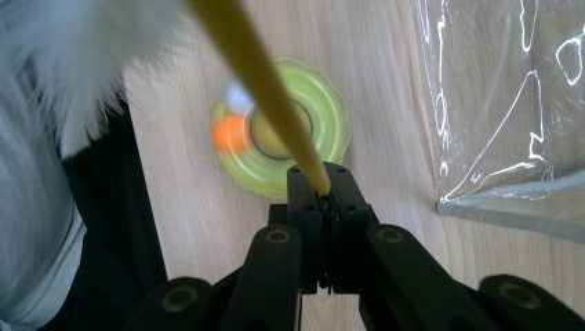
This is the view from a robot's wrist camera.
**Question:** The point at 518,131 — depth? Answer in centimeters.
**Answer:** 26.0

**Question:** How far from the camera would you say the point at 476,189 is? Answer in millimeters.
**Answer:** 259

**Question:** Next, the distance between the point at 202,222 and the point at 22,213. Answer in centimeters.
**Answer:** 14.5

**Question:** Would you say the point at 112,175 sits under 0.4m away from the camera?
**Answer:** yep

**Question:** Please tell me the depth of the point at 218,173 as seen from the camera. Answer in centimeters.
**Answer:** 23.1

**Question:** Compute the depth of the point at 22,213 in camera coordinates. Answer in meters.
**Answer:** 0.238

